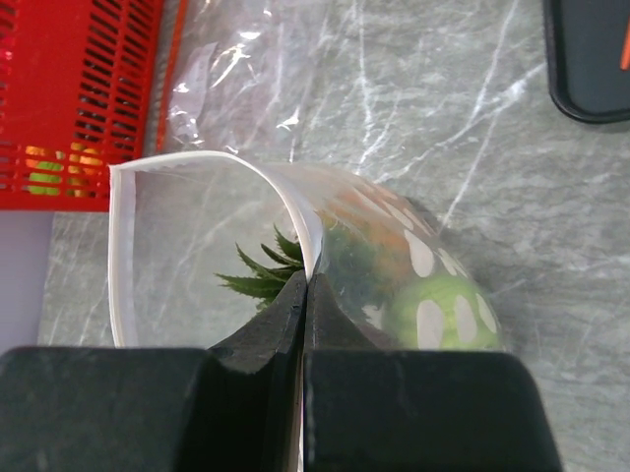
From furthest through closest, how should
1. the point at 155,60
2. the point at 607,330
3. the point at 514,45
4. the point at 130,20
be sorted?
the point at 155,60
the point at 130,20
the point at 514,45
the point at 607,330

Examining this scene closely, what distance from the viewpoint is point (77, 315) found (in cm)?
64.0

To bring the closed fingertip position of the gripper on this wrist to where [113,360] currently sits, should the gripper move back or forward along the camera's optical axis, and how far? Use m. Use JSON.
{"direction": "back", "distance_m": 0.115}

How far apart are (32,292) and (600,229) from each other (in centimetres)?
86.0

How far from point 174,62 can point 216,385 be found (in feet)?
2.036

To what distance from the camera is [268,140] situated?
1.545ft

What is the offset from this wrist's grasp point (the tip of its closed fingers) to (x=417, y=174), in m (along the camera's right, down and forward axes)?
(0.099, -0.077, 0.230)

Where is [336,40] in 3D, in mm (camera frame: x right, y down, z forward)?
(16, -218, 435)

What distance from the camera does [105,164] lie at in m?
0.525

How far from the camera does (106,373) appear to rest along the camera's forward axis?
0.108 ft

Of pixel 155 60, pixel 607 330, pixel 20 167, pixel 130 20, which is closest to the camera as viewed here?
pixel 607 330

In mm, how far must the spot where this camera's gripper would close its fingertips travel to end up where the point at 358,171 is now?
277

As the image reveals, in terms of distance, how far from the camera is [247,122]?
48.9cm

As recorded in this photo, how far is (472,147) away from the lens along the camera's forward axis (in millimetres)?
356

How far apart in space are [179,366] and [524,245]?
350 mm

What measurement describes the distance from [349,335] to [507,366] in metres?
0.056

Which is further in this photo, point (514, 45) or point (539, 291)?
point (514, 45)

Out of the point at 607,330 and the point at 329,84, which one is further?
the point at 329,84

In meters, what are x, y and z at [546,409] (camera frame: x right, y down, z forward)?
(0.184, 0.144, 0.313)

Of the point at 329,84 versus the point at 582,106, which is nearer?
the point at 582,106

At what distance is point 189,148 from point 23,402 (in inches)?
21.43

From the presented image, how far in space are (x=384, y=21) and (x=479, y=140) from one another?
0.557 feet

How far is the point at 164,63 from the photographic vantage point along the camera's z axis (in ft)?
1.878

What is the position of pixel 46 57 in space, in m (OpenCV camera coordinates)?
(-0.318, -0.204, 0.442)

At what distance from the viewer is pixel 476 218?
1.149 feet

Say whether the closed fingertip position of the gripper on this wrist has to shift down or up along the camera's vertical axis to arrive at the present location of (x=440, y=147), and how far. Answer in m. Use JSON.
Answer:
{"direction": "up", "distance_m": 0.102}

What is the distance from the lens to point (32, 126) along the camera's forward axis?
437 mm
